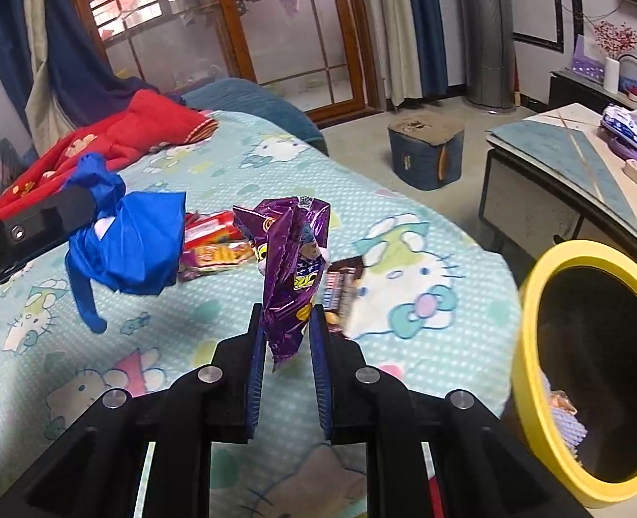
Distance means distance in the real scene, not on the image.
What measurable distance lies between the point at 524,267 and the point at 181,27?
6.332 ft

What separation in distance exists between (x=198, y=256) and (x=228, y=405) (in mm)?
196

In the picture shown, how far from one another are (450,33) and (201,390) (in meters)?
2.464

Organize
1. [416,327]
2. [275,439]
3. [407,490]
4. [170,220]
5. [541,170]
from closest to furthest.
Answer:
[407,490]
[170,220]
[275,439]
[416,327]
[541,170]

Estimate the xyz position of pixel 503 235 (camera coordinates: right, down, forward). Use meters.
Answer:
(0.523, -0.056, 0.769)

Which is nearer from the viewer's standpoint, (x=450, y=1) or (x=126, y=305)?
(x=126, y=305)

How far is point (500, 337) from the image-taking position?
0.570 feet

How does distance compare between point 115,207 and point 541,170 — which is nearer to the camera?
point 115,207

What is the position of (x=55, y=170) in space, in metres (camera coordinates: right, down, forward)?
(-0.596, -0.193, 0.503)

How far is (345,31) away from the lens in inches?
64.67

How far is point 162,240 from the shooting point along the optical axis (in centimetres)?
10.8

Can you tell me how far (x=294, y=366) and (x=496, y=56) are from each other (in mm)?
2279

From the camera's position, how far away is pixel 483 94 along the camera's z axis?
175.1cm

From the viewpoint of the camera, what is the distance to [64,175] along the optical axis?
1.409 ft

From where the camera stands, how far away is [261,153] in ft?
1.331

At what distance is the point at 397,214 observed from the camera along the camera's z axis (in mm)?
263

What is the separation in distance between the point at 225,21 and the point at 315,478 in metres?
1.907

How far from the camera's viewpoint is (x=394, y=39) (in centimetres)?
152.2

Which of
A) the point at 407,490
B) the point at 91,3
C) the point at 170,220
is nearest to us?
the point at 407,490

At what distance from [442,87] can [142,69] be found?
1901 millimetres

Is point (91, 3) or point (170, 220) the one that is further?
point (91, 3)

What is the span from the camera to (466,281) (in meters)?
0.203

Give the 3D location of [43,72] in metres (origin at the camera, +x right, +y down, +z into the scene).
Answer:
(-1.095, -0.741, 0.707)
